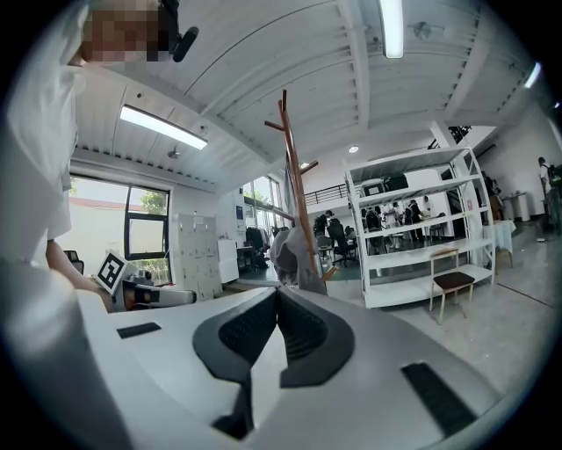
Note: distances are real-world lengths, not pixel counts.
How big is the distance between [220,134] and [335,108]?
1.892 metres

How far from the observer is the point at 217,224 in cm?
364.4

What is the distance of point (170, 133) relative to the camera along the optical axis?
1.215 m

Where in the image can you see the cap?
[287, 254]

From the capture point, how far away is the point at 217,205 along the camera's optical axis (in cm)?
372.3

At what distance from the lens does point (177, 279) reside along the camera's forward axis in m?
2.311

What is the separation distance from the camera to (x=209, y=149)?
7.098 feet

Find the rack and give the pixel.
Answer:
(294, 190)

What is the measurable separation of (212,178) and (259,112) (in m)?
2.290

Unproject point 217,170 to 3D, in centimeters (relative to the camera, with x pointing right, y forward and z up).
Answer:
(-154.3, 289.5, 126.7)

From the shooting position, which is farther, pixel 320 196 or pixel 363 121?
pixel 320 196

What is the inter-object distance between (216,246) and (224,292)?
115.4 centimetres

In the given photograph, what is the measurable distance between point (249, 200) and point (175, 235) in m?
2.944

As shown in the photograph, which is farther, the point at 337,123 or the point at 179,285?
the point at 179,285

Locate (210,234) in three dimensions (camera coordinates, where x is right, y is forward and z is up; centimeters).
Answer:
(-169.1, 293.0, -27.6)

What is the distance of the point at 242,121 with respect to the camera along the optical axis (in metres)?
1.701

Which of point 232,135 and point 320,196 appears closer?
point 232,135

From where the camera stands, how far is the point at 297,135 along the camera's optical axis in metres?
2.175

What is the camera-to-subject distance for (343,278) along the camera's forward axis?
7.158 feet
